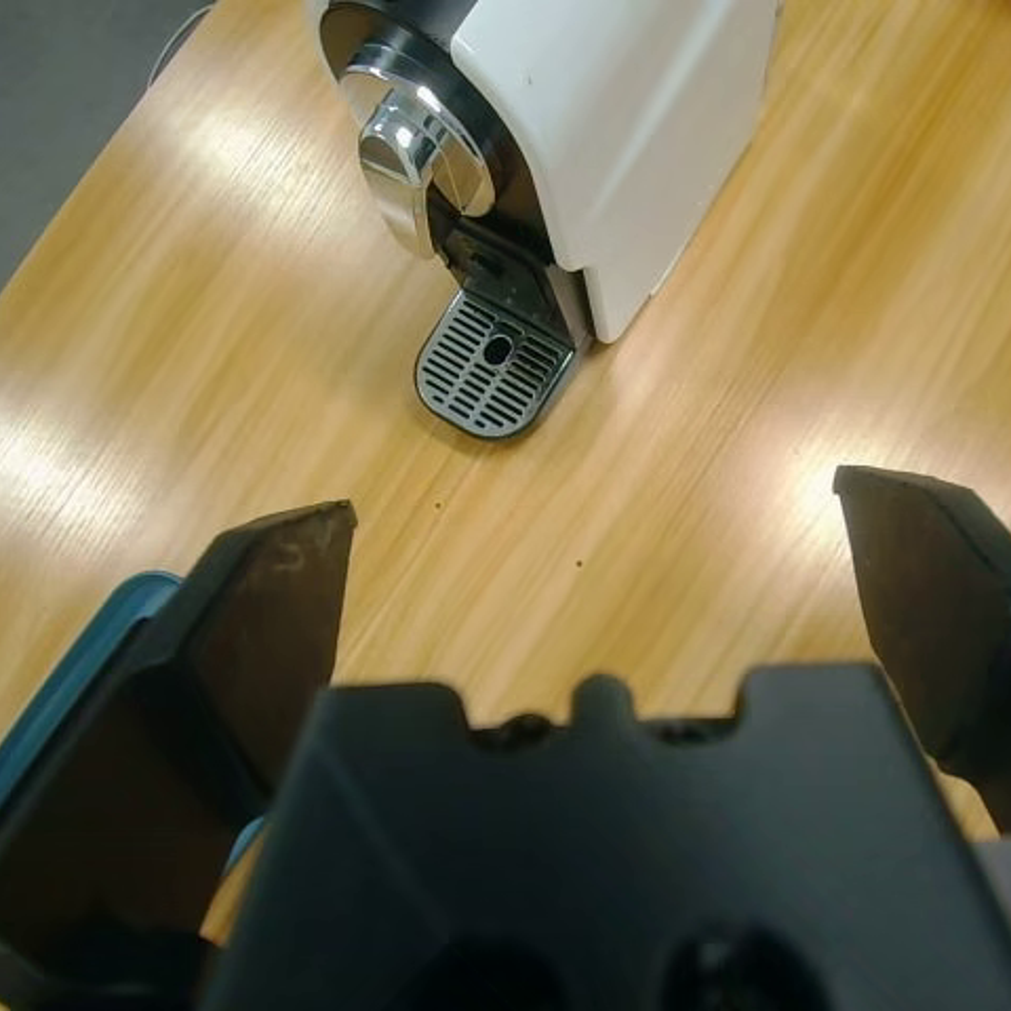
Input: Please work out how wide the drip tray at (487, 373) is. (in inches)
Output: ~3.2 in
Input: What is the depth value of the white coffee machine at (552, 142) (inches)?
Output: ~8.7 in
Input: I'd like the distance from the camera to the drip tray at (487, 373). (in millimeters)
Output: ~372 mm
